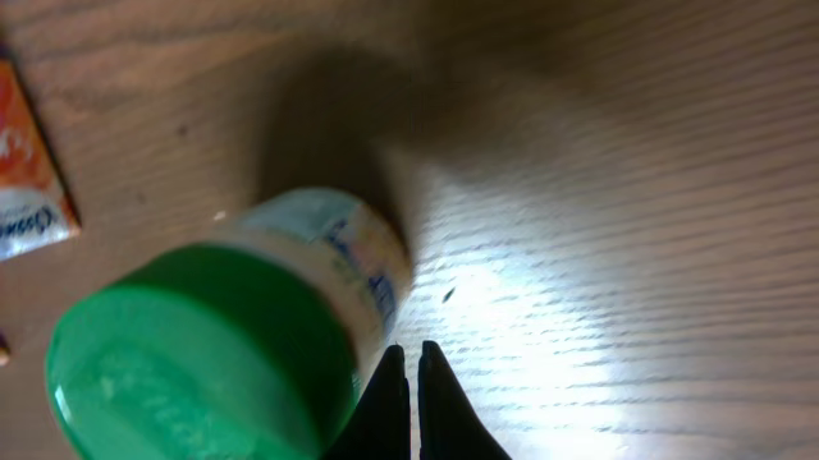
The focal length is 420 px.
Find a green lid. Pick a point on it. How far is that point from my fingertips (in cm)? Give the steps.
Where the fingertips would meet: at (404, 380), depth ~ 9.5 cm
Green lid: at (200, 369), depth ~ 7.9 cm
Forward = object depth - fingertip depth = 7.9 - 9.5 = -1.6 cm
Right of the fingertips ~ -3.9 cm
Down from the fingertips ~ -0.8 cm
Straight-line distance = sqrt(forward**2 + right**2 + down**2) = sqrt((-1.6)**2 + (-3.9)**2 + (-0.8)**2) = 4.3 cm
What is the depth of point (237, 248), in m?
0.095
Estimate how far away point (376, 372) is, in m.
0.081
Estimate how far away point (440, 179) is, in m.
0.143
